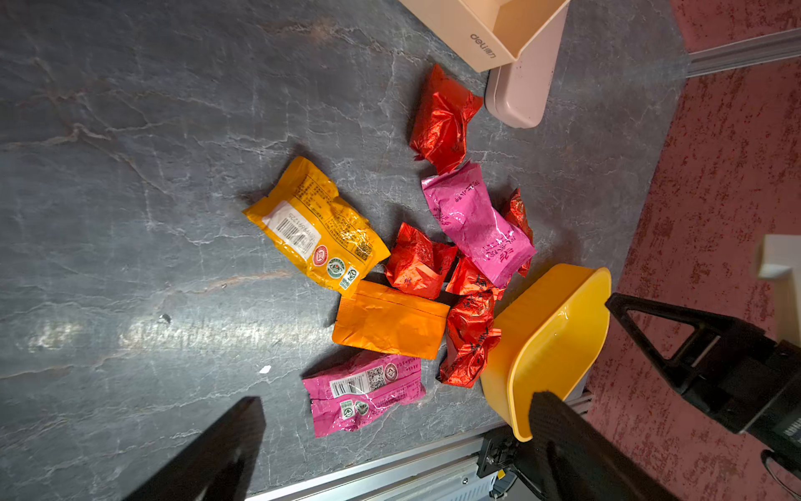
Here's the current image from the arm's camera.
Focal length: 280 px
Does nudging the pink printed packet seen at 493,242 on its left side, as the camera sees it, move it closer or farther, relative to the yellow barcode packet seen at 321,234?
(A) closer (B) farther
Answer:
B
If image x increased to the left instead, would the x of the yellow barcode packet seen at 321,234 minus the x of the pink printed packet seen at 493,242 be negative or positive?
(A) positive (B) negative
Answer:
A
